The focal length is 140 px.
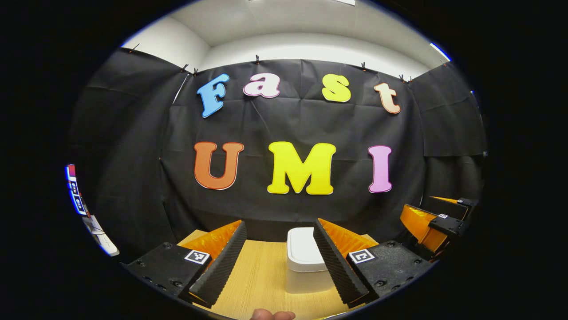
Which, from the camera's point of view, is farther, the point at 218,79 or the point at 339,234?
the point at 218,79

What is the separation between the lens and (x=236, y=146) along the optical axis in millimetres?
686

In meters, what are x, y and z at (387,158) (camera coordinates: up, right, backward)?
(0.029, 0.598, -0.643)

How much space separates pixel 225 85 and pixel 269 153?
1.798 ft

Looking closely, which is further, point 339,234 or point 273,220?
point 273,220

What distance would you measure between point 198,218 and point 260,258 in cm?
43.2

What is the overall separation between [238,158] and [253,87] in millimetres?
469

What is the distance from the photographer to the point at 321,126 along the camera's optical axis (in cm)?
70.5

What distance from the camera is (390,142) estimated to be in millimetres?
648

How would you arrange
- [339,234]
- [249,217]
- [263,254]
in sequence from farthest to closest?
[249,217]
[263,254]
[339,234]

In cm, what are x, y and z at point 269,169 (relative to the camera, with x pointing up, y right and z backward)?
(-3.4, -6.2, -69.7)

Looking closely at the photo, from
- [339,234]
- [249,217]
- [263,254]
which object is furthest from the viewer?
[249,217]

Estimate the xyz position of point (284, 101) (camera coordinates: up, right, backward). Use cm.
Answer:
(37.7, 1.4, -69.7)

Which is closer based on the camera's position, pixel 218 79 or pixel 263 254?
pixel 263 254

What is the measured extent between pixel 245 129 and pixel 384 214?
39.03 inches

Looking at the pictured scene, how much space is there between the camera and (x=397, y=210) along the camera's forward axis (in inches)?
25.17

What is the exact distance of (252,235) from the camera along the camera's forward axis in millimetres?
682

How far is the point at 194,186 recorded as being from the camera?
0.66 metres

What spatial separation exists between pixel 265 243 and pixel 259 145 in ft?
2.00

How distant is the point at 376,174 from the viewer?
25.43 inches

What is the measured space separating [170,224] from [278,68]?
1.33 meters

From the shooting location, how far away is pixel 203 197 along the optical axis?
2.181 ft

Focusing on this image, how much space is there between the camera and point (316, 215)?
0.66 m
